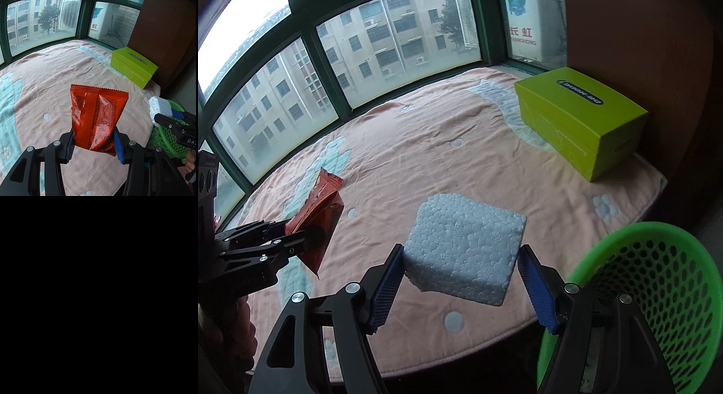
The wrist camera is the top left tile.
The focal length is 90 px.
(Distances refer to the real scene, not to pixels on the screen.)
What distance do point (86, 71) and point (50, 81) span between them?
6.11 inches

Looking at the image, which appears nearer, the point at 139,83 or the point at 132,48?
the point at 139,83

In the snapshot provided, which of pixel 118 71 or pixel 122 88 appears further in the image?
pixel 118 71

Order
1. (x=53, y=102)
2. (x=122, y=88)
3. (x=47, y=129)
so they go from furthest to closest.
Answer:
(x=122, y=88), (x=53, y=102), (x=47, y=129)

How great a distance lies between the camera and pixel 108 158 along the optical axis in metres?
0.19

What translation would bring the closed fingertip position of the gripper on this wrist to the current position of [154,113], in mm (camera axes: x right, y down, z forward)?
(115, -12, 26)

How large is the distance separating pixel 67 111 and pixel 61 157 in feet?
0.64

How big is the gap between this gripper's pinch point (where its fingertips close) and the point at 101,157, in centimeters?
11.6

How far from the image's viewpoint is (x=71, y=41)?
603mm

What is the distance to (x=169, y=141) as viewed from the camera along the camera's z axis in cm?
19.6

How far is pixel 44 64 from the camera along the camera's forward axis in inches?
14.32

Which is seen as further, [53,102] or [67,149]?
[53,102]

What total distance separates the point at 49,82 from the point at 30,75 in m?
0.12

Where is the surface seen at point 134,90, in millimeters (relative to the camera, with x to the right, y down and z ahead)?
(151, -32, 366)

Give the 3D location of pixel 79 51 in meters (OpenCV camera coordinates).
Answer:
(-0.109, -0.289, 0.511)

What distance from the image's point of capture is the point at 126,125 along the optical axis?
0.26 m

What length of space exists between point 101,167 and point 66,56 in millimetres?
506

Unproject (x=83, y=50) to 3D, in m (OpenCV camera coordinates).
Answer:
(-0.087, -0.303, 0.530)

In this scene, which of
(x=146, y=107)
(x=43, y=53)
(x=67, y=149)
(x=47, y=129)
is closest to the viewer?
(x=67, y=149)

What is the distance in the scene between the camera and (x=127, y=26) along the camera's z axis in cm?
85.6

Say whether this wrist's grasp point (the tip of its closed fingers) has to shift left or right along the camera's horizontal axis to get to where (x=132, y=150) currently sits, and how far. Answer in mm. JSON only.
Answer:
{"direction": "right", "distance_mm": 38}

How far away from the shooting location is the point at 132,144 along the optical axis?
7.4cm

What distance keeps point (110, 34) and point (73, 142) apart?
117.4 cm

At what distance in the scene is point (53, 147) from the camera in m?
0.07

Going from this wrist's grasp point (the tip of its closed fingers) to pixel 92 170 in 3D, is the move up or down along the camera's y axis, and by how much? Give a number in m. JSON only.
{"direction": "down", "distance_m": 0.122}

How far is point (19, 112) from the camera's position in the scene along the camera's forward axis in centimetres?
20.2

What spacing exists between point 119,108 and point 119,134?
1.36 inches
